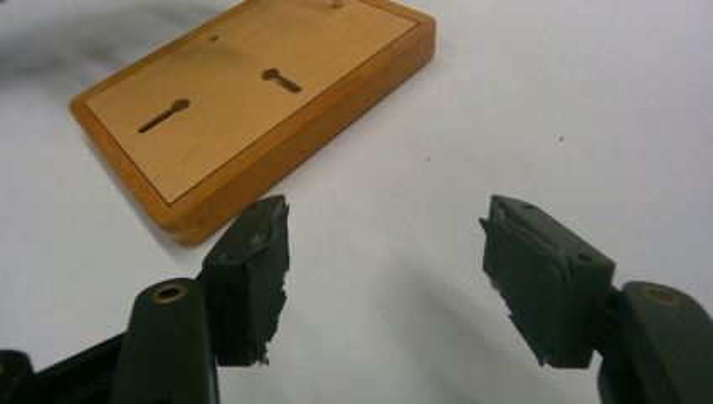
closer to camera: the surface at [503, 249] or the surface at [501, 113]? The surface at [503, 249]
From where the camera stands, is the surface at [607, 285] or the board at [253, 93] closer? The surface at [607, 285]
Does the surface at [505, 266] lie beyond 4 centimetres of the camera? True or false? True
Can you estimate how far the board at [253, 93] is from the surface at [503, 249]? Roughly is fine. 14 centimetres
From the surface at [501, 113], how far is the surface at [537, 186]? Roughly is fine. 5 centimetres
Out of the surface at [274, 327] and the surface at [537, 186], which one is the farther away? The surface at [537, 186]
